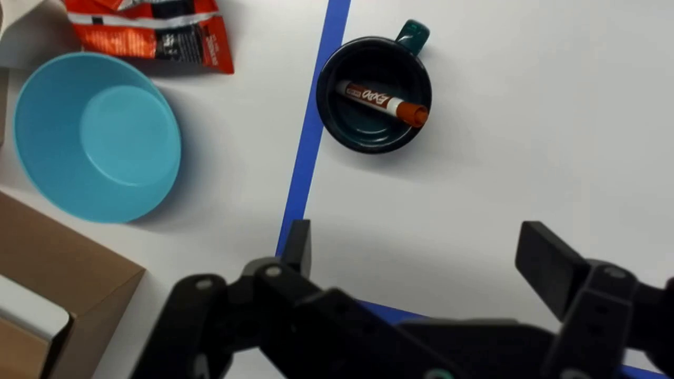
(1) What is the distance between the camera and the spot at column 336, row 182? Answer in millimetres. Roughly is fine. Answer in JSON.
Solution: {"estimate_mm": 454}
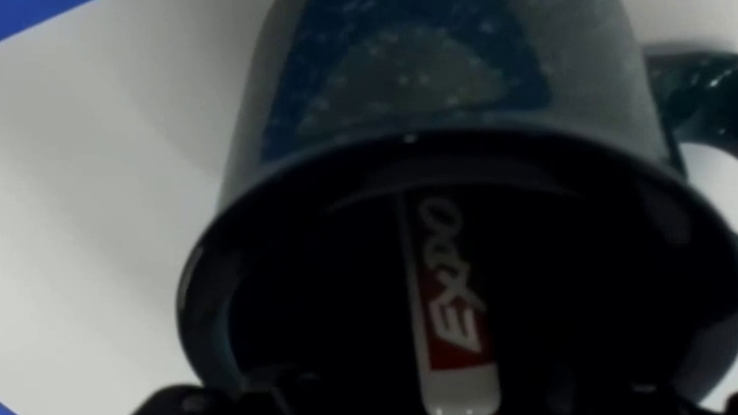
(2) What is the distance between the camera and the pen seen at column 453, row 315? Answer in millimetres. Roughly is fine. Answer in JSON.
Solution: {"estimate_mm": 147}
